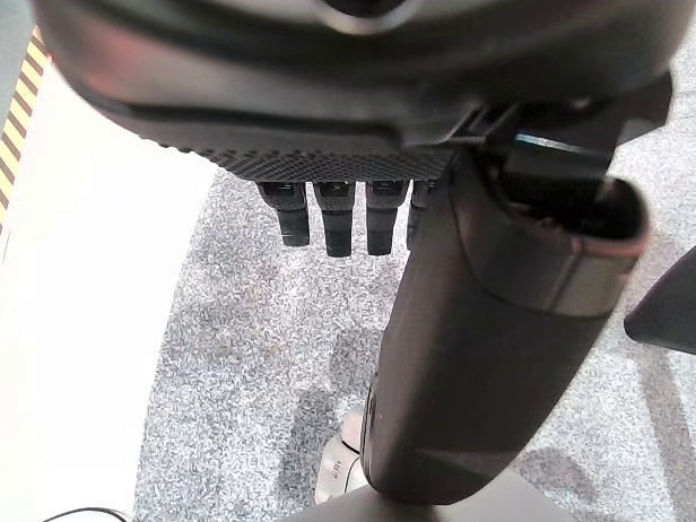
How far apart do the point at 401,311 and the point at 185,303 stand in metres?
0.575

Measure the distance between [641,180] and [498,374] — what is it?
2.043 ft

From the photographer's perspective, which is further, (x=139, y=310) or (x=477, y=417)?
(x=139, y=310)

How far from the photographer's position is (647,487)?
0.392 meters

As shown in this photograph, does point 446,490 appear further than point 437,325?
Yes

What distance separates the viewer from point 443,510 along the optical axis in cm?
9.9

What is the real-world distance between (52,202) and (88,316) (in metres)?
0.269

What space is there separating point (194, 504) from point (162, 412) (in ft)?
0.462

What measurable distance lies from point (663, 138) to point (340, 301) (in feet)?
1.830

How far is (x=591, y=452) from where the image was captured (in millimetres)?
413

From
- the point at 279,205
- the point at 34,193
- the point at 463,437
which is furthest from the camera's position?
the point at 34,193

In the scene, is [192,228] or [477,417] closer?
[477,417]

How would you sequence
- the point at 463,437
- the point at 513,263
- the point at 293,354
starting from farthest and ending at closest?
1. the point at 293,354
2. the point at 463,437
3. the point at 513,263

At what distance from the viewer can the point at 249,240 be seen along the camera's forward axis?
589 mm

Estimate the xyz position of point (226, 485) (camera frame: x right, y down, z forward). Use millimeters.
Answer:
(-174, 324, 482)

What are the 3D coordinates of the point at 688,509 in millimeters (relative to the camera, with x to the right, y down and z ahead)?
(418, 304, 376)

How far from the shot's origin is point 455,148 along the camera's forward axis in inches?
2.44

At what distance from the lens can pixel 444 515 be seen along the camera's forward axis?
97 millimetres

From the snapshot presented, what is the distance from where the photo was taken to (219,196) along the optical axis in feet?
2.051

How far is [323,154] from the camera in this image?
72mm

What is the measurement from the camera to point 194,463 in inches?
19.61

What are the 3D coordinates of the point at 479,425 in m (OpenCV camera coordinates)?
(0.027, 0.034, 0.068)

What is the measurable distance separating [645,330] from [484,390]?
1.629 ft
